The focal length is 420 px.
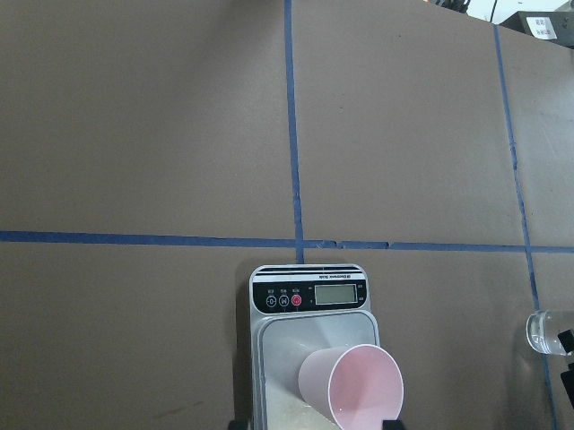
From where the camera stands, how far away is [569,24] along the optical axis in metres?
0.879

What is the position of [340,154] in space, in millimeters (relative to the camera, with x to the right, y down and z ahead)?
(69, -82, 543)

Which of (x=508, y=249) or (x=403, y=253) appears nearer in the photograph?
(x=403, y=253)

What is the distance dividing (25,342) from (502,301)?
592 mm

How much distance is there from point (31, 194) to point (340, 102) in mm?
378

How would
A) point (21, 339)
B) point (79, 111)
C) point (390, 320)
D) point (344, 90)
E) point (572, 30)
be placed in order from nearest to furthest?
point (21, 339) < point (79, 111) < point (390, 320) < point (344, 90) < point (572, 30)

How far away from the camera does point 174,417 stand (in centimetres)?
40.2

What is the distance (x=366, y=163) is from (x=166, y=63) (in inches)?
10.88

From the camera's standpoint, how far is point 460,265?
0.585 m

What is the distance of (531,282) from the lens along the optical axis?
634 millimetres

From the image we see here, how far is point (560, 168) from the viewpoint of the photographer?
2.355 feet

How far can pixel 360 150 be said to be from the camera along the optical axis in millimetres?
557

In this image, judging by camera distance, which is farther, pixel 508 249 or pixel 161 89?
pixel 508 249

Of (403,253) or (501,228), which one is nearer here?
(403,253)

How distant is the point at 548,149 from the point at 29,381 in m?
0.806

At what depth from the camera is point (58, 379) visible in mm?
371

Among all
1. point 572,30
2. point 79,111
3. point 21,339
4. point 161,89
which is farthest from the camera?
point 572,30

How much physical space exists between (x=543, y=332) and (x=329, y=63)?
0.478m

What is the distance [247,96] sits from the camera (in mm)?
506

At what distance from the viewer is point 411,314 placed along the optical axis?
535 mm

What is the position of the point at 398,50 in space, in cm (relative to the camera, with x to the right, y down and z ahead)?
(16.6, -24.9, 62.3)

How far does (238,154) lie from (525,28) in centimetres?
68.1

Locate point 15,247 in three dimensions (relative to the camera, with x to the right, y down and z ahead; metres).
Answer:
(-0.248, 0.028, 0.379)
